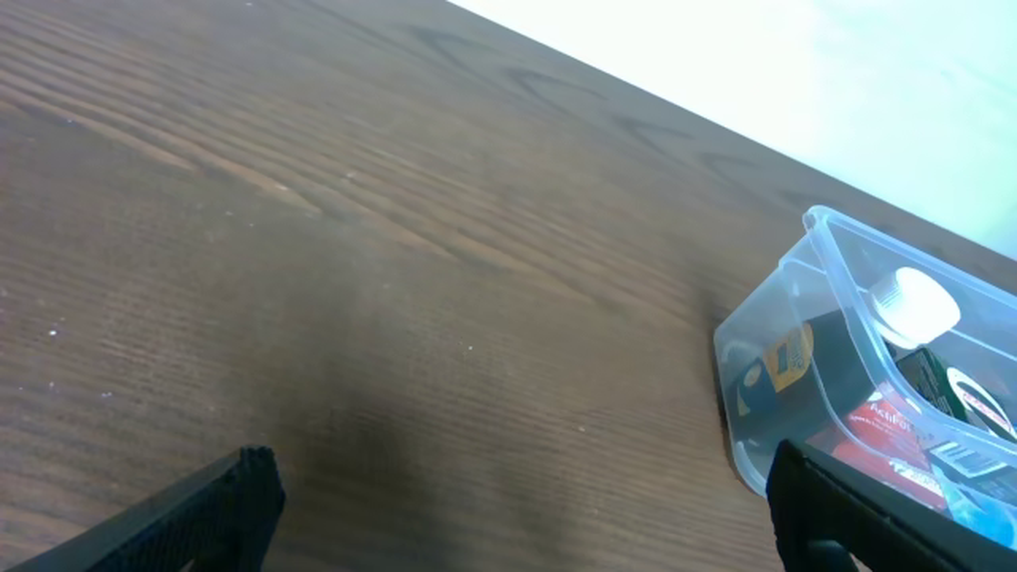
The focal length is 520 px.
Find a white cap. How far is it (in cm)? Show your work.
Pixel: (916, 309)
Opposite edges: (892, 274), (931, 339)
Size in pixels = √((931 - 892)² + (339 - 274)²) = 76 px
Real size ≈ 3.1 cm
Depth = focal length · real size / size in pixels = 520 · 3.1 / 76 = 21.2 cm
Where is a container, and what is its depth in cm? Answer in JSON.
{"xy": [811, 316], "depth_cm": 24.2}
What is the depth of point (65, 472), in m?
0.159
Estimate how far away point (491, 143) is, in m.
0.374
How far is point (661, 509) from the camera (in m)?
0.234
